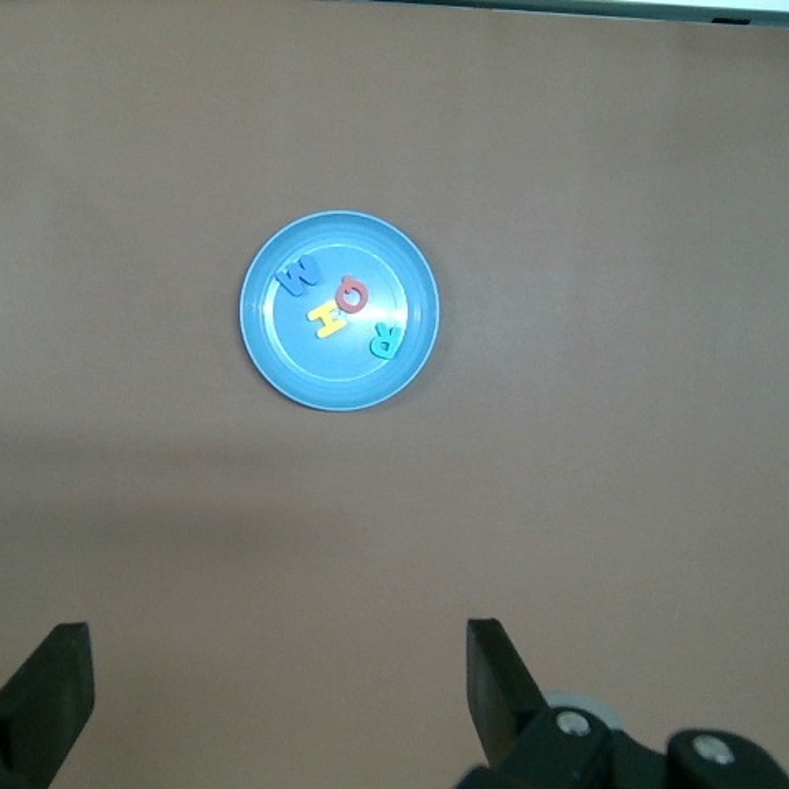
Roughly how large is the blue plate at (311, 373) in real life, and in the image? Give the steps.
True size ≈ 20.2 cm
Edge pixels: (267, 382), (410, 240)
Size in the image = √((410 − 267)² + (382 − 240)²) = 202 px
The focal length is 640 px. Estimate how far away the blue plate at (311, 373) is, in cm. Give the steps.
Depth = focal length × true size ÷ size in the image = 640 × 20.2 ÷ 202 = 64.0 cm
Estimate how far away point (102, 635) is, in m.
0.68
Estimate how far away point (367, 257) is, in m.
0.65
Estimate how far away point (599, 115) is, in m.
0.64
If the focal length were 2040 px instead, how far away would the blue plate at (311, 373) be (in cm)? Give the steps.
Depth = focal length × true size ÷ size in the image = 2040 × 20.2 ÷ 202 = 204.0 cm
